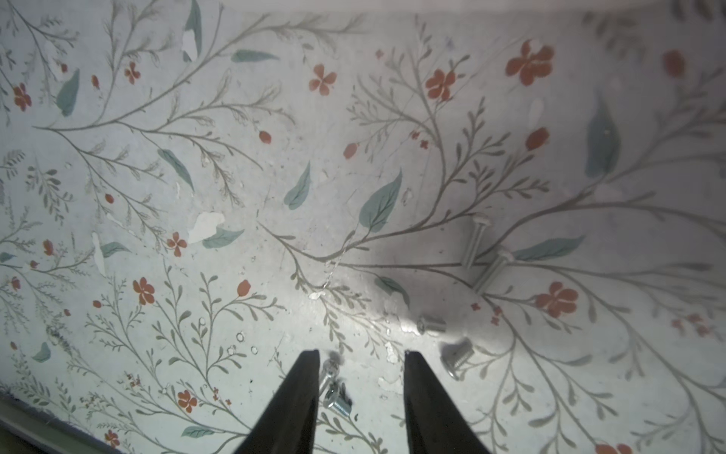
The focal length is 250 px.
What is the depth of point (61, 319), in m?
0.205
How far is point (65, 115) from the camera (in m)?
0.181
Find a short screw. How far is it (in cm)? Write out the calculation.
Pixel: (455, 358)
Edge pixels: (446, 370), (473, 351)
Size in pixels = √((473 − 446)² + (370 − 351)²) = 33 px
Physical size ≈ 1.7 cm
Depth = focal length × physical size / size in pixels = 250 × 1.7 / 33 = 12.9 cm
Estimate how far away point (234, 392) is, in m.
0.168
